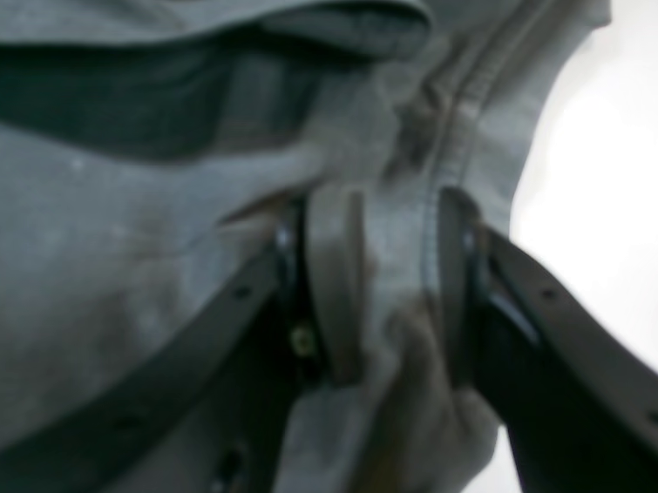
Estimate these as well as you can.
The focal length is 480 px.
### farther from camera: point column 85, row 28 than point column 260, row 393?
yep

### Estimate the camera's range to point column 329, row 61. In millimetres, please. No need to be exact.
~141 millimetres

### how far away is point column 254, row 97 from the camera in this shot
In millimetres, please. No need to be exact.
~140 millimetres

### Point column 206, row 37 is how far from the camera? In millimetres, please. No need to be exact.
~134 millimetres

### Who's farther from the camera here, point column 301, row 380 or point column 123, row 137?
point column 123, row 137

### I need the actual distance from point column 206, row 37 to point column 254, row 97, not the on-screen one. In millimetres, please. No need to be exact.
~19 millimetres

